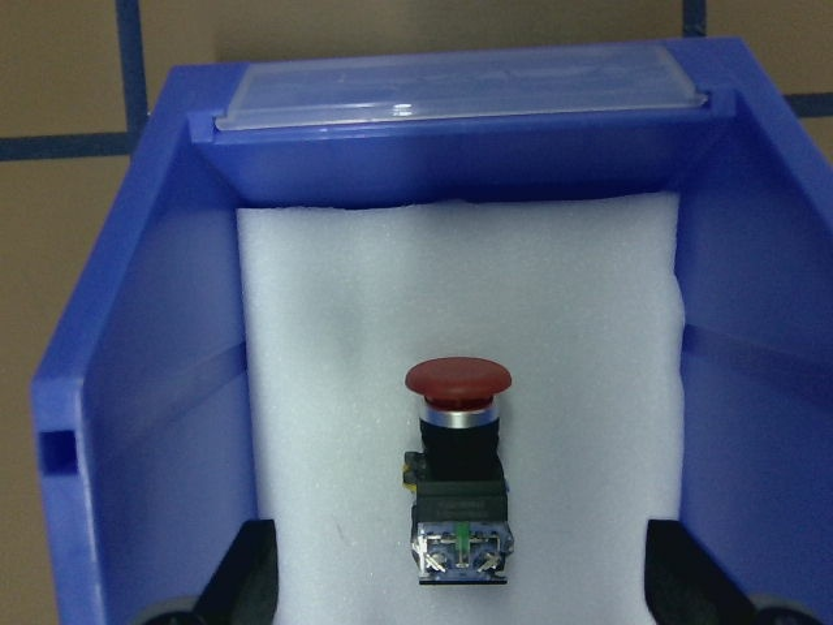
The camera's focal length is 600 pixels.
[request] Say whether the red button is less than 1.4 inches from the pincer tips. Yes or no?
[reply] No
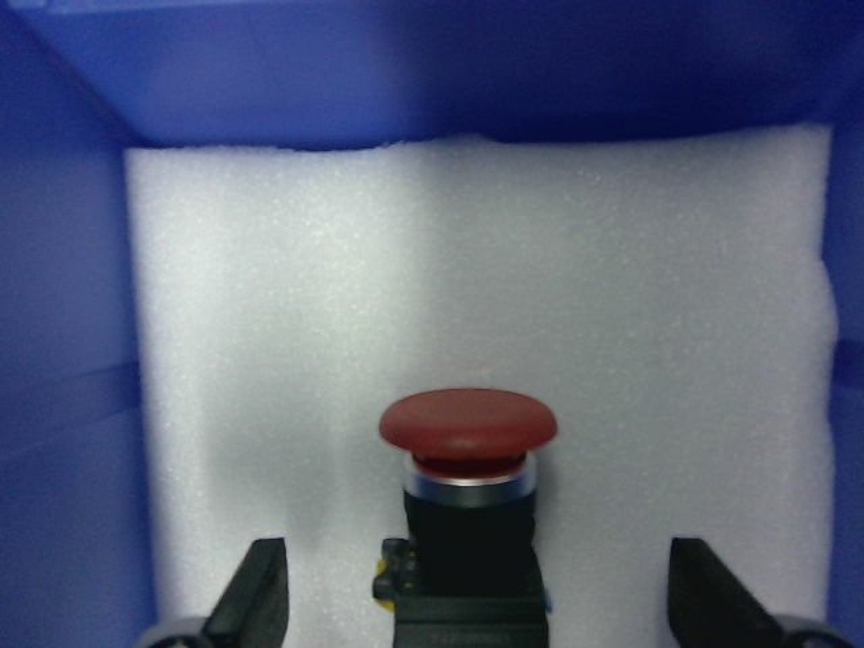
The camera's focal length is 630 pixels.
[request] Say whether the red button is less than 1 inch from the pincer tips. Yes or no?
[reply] No
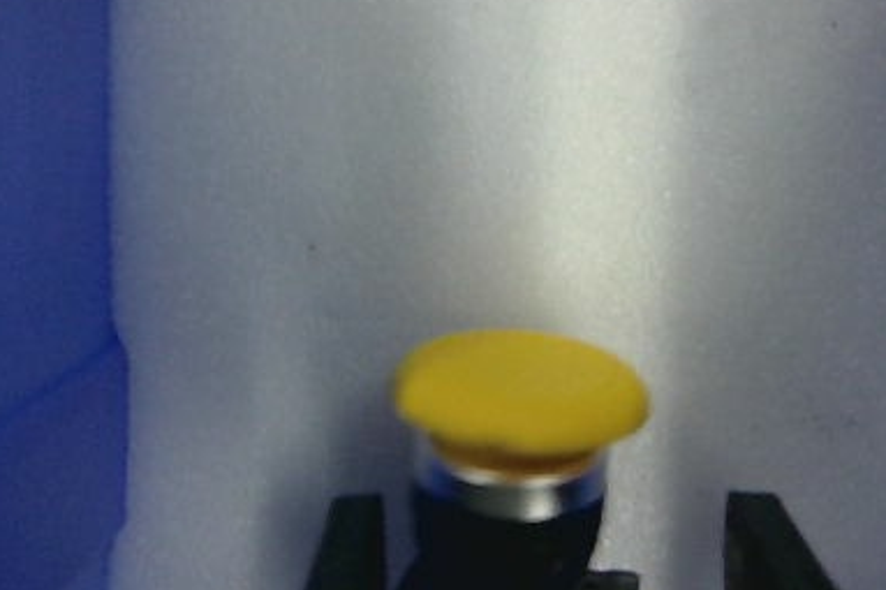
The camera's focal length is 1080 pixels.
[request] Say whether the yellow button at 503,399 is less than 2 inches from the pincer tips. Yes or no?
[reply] Yes
